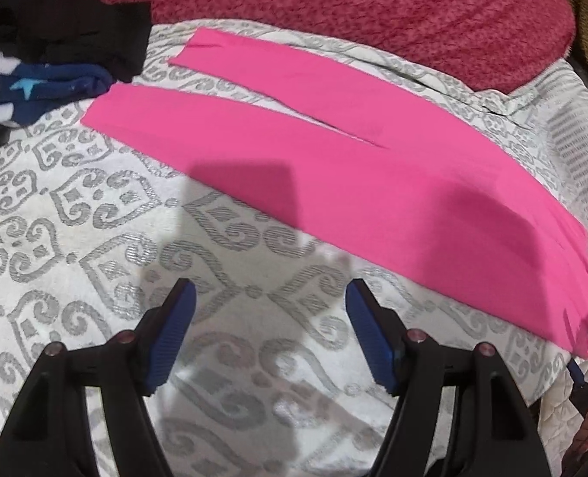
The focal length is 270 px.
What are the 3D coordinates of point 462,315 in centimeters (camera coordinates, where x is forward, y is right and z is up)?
(18.8, 14.5, -6.7)

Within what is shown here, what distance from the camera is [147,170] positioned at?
0.646 feet

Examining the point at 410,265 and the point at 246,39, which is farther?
the point at 246,39

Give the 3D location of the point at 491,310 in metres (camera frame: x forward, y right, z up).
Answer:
(0.190, 0.185, -0.069)

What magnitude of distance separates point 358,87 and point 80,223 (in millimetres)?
329

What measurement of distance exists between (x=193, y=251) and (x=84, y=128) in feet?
0.704

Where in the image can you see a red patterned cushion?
[346, 0]

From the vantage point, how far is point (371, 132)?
267mm

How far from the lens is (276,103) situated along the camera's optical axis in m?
0.268

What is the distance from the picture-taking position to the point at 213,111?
0.801 feet

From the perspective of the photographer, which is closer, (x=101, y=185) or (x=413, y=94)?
(x=101, y=185)

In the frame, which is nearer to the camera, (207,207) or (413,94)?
(207,207)

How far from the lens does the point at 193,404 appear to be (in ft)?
0.400

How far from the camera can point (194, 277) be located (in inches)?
6.39

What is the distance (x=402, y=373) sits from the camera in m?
0.069

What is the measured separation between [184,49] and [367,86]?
0.862 feet

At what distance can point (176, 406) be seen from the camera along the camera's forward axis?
119mm

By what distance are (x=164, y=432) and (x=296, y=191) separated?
0.201 meters
